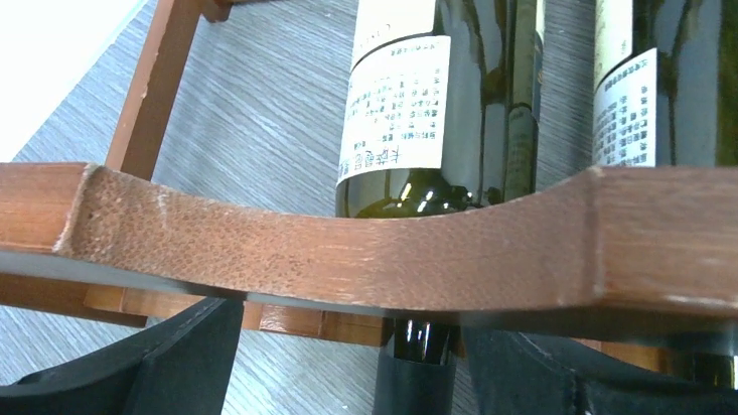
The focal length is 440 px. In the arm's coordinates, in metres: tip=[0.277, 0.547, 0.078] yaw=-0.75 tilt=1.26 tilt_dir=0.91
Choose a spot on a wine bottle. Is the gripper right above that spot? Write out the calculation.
Wine bottle: pixel (438, 156)
Where the gripper would land: (348, 299)
Gap right in the picture ≈ 0.036 m
Gap up in the picture ≈ 0.038 m
Picture right, in the arm's axes = (cos(yaw), sin(yaw)) = (cos(-0.75), sin(-0.75)) = (0.732, -0.682)
Picture up, in the arm's axes = (-sin(yaw), cos(yaw)) = (0.682, 0.732)
Move = gap right × picture right + gap up × picture up = 0.036 × (0.732, -0.682) + 0.038 × (0.682, 0.732) = (0.052, 0.003) m
Target = tip + move = (0.277, 0.547) + (0.052, 0.003) = (0.329, 0.550) m
Length of the move = √(0.052² + 0.003²) = 0.052 m
Lined up (within 0.02 m)? 0.052 ≥ 0.02, so no
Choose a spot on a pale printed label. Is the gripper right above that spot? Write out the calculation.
Pale printed label: pixel (399, 78)
Where the gripper would land: (348, 299)
Gap right in the picture ≈ 0.025 m
Gap up in the picture ≈ 0.067 m
Picture right, in the arm's axes = (cos(yaw), sin(yaw)) = (cos(-0.75), sin(-0.75)) = (0.732, -0.682)
Picture up, in the arm's axes = (-sin(yaw), cos(yaw)) = (0.682, 0.732)
Move = gap right × picture right + gap up × picture up = 0.025 × (0.732, -0.682) + 0.067 × (0.682, 0.732) = (0.064, 0.032) m
Target = tip + move = (0.277, 0.547) + (0.064, 0.032) = (0.341, 0.579) m
Length of the move = √(0.064² + 0.032²) = 0.072 m
Lined up (within 0.02 m)? 0.072 ≥ 0.02, so no
